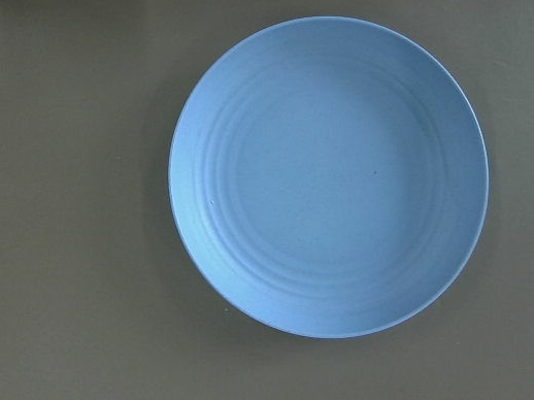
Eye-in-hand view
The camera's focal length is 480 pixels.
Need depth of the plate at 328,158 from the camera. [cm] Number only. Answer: 36.2
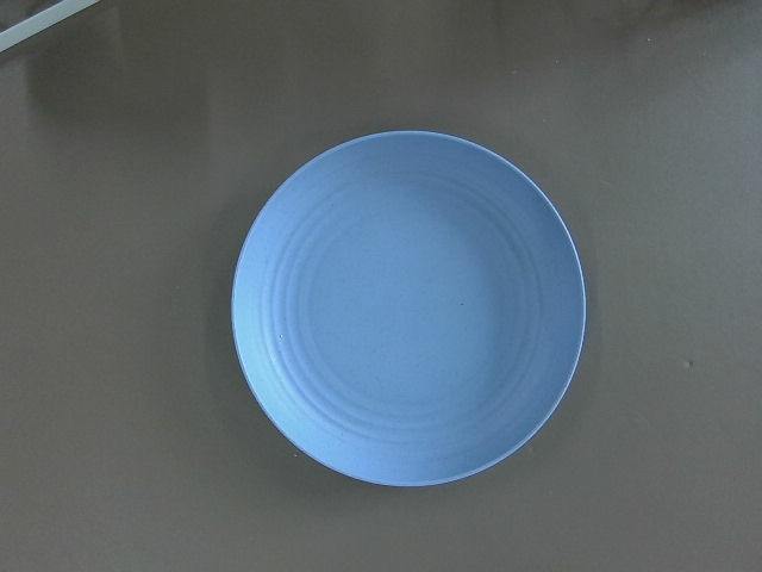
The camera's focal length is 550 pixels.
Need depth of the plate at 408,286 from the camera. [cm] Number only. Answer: 37.7
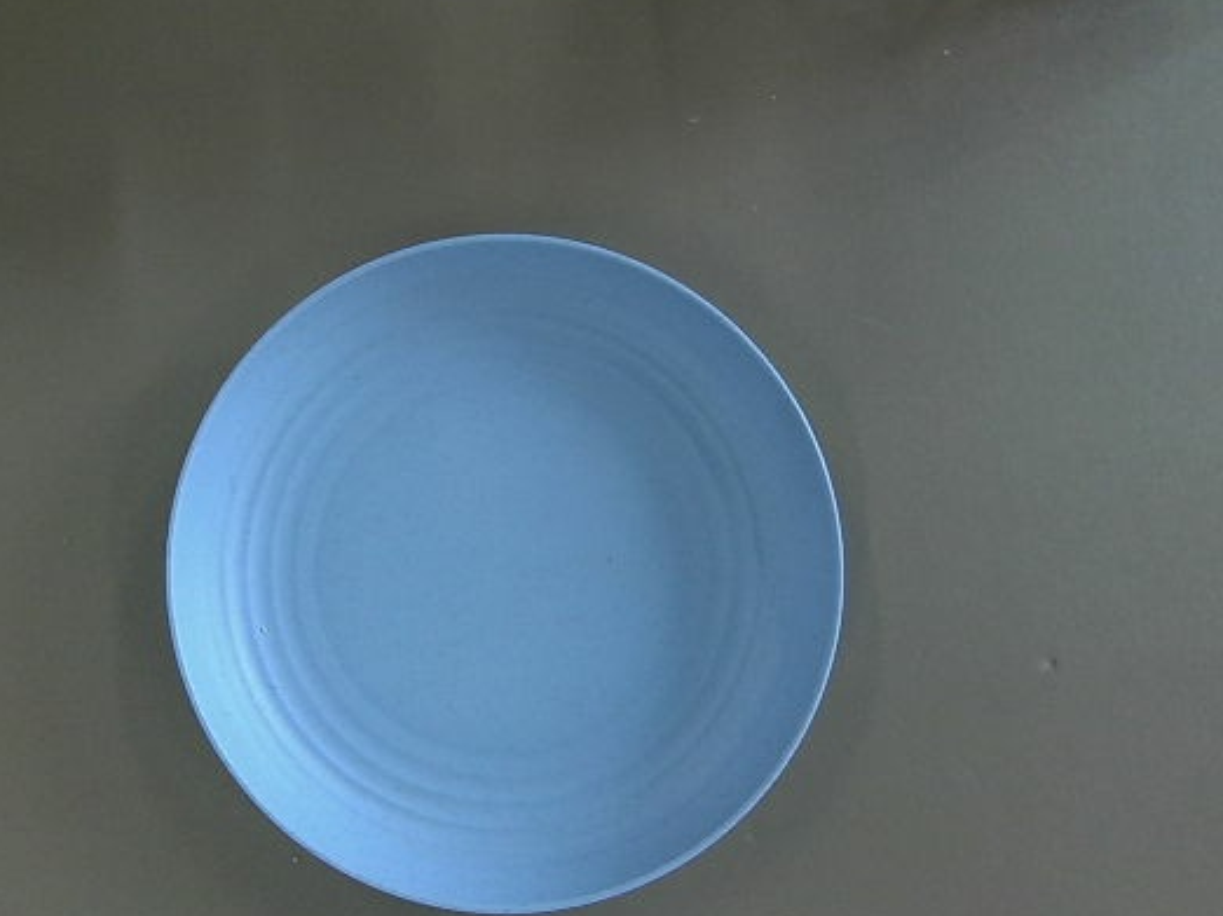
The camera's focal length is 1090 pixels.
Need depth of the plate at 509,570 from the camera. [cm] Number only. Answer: 38.7
